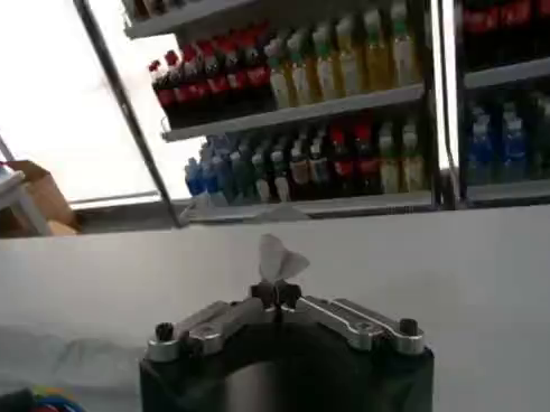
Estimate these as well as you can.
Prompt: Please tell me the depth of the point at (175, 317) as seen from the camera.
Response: The camera is 36.7 cm from the point at (175, 317).

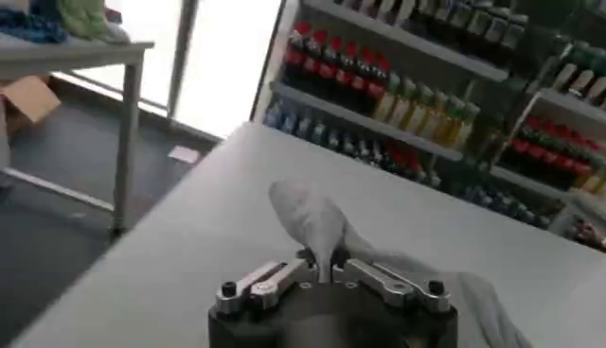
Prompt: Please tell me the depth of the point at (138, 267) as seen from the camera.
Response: The camera is 25.2 cm from the point at (138, 267).

